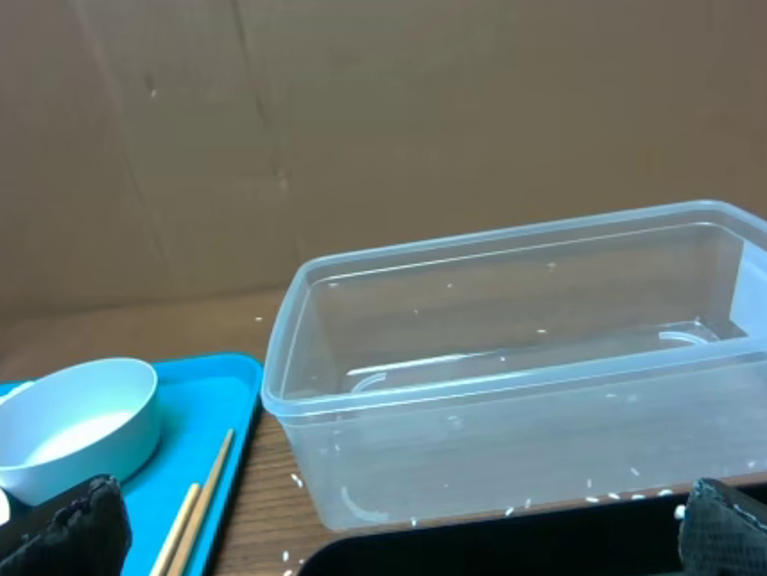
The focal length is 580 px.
> Report fingertip-to-small bowl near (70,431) range. (in millimetres)
441
